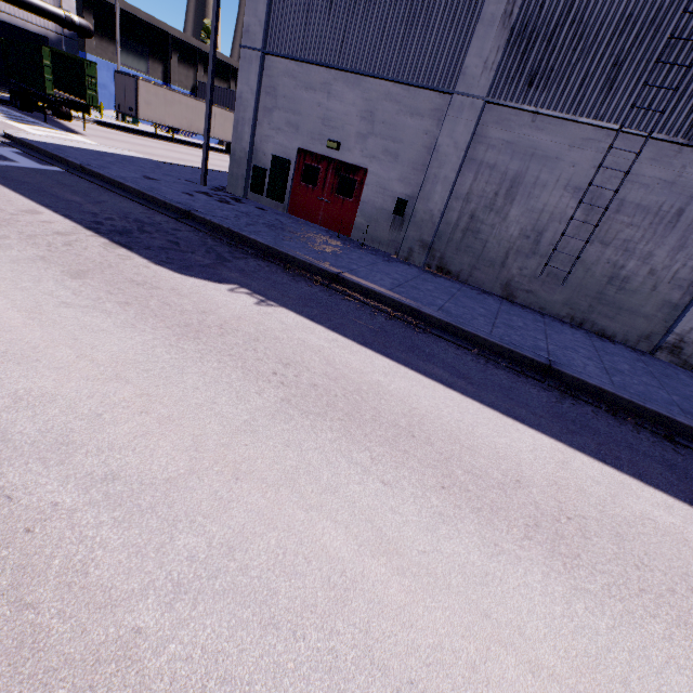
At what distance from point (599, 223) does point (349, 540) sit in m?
10.9

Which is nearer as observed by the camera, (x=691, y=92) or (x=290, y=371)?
(x=290, y=371)

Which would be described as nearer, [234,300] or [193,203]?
[234,300]

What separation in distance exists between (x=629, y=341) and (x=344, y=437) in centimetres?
1038

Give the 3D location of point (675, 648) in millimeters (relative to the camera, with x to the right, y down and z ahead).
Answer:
(2651, 2432, 2795)

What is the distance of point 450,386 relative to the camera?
5613 millimetres

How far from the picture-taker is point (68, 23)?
83.4ft

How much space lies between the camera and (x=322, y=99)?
11867 millimetres

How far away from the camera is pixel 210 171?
742 inches

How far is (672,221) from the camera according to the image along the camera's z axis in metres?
8.89

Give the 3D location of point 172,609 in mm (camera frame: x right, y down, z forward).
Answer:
(-1074, 1622, 2141)

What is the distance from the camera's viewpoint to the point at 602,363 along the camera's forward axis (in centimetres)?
795

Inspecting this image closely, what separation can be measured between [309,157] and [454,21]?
5795 millimetres

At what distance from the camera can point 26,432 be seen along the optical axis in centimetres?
290

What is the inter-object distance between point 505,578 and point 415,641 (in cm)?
105

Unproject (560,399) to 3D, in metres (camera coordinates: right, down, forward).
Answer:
(3.89, 0.96, 6.30)

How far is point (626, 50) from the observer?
27.3 ft

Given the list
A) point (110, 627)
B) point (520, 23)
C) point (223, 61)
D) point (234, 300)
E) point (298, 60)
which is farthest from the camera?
point (223, 61)

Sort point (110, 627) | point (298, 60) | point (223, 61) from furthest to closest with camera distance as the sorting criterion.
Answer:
point (223, 61) > point (298, 60) > point (110, 627)

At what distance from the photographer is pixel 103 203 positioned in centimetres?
925

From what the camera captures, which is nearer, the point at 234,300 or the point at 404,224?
the point at 234,300

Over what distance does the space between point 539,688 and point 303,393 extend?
127 inches

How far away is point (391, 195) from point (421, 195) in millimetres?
1132
